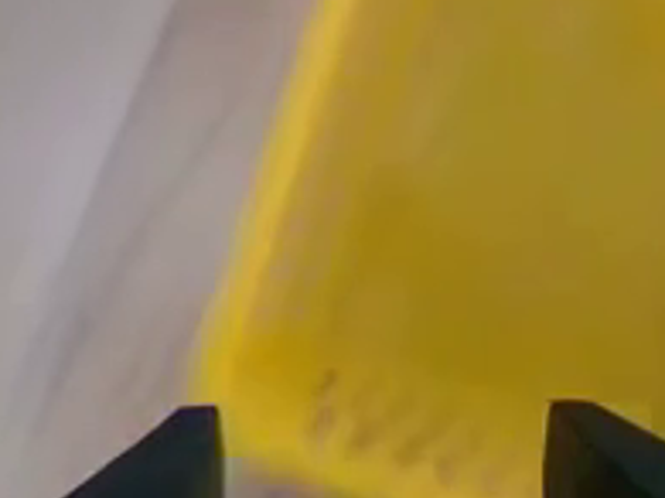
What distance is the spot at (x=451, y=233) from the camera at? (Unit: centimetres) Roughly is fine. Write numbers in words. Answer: twenty-one centimetres
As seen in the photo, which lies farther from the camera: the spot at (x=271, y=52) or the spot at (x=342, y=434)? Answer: the spot at (x=271, y=52)
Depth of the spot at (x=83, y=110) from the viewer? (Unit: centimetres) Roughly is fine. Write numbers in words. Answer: twenty-one centimetres
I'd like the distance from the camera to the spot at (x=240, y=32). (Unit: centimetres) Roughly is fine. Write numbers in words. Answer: twenty-one centimetres
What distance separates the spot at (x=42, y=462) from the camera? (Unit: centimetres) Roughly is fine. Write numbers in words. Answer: twenty-one centimetres
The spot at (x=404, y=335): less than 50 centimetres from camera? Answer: yes
